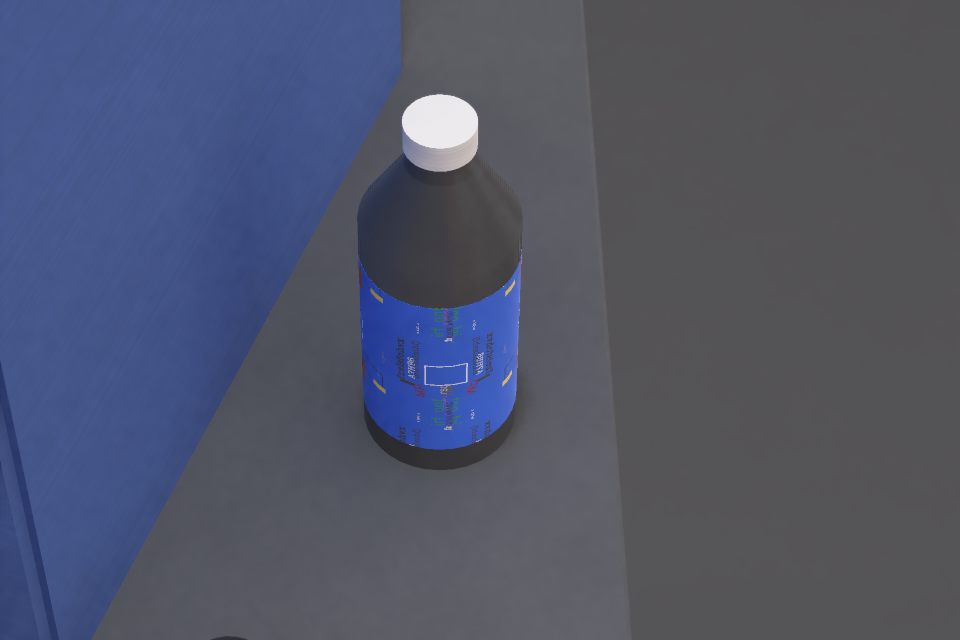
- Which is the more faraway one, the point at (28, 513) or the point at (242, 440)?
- The point at (242, 440) is more distant.
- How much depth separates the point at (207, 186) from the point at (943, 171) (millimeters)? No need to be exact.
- Around 1316mm, I think.
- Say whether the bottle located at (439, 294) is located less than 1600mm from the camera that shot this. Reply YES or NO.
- YES.
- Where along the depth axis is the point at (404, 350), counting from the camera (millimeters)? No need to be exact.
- Depth: 1035mm.
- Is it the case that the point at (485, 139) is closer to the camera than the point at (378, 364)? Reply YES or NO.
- NO.
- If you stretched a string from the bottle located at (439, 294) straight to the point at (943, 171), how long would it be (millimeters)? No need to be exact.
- roughly 1414mm
